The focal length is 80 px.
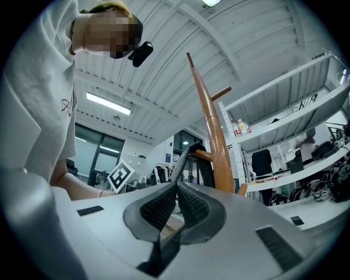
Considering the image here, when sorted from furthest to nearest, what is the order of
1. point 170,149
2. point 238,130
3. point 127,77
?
point 170,149
point 127,77
point 238,130

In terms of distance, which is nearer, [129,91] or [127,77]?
[127,77]

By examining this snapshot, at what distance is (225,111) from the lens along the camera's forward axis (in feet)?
2.67

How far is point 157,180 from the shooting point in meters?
2.91

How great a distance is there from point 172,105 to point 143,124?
1334 millimetres

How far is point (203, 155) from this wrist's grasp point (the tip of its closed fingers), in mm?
100

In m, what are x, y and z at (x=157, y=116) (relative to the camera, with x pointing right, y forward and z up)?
(-0.570, 2.440, 0.729)

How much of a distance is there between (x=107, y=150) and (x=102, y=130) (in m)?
0.87

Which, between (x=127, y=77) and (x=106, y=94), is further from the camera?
(x=106, y=94)

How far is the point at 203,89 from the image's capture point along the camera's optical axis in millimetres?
231

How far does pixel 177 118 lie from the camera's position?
2436 millimetres

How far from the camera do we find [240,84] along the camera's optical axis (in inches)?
48.87

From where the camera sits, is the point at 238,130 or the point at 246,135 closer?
the point at 246,135

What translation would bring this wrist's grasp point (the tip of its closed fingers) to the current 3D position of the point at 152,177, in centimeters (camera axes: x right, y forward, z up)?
(-93.8, 299.2, -141.0)

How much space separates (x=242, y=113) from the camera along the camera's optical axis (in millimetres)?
863

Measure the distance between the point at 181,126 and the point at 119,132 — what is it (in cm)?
246.6

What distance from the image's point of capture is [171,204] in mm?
85

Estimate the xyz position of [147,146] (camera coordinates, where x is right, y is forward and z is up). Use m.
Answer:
(-1.255, 3.600, -0.283)

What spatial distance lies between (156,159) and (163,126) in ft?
5.28

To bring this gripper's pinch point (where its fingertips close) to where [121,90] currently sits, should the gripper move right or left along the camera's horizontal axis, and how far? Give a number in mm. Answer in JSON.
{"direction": "left", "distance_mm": 1249}

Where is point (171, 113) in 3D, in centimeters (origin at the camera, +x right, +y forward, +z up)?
(-12.8, 233.5, 79.0)

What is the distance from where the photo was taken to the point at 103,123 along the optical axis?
2.60 meters

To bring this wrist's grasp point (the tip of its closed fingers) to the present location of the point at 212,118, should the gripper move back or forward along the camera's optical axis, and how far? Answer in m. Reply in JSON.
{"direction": "forward", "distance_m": 0.064}

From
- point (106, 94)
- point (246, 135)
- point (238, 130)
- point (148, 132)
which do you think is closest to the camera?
point (246, 135)

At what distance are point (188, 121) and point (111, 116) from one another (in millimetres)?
2647

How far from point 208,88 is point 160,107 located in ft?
4.21

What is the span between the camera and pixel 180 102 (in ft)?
6.52
